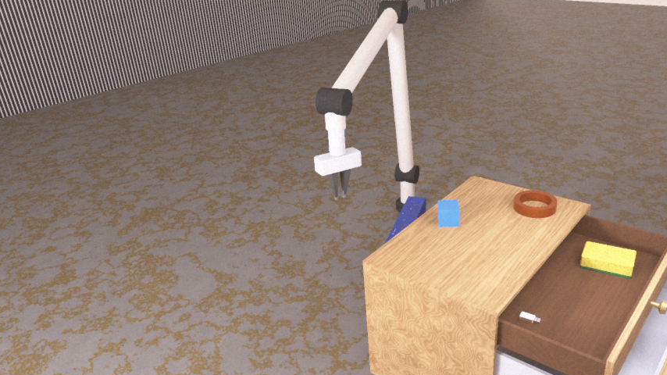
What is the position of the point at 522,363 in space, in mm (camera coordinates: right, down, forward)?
(364, 338, 1068)

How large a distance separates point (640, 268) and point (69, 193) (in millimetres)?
2242

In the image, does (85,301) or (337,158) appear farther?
(85,301)

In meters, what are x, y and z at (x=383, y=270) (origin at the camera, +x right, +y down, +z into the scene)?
(0.107, 0.180, 1.201)

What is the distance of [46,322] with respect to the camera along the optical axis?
65.65 inches

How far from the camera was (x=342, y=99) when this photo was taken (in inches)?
53.92

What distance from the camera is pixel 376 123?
2.957 metres

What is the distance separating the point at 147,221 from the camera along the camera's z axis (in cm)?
218.5

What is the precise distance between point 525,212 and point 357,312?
1.811ft

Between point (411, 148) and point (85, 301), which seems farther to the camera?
point (411, 148)

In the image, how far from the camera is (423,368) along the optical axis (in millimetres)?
1240

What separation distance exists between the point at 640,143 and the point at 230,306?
75.70 inches

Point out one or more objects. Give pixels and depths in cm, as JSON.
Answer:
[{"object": "sponge", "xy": [608, 259], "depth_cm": 124.0}, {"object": "plug", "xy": [529, 318], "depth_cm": 112.9}, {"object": "block", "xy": [448, 213], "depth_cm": 132.1}]

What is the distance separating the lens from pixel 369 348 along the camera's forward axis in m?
1.345

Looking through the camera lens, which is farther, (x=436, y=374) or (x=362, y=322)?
(x=362, y=322)

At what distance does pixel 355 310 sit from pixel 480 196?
1.582 ft

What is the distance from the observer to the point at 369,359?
4.471 feet

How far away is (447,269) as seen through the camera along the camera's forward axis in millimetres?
1184
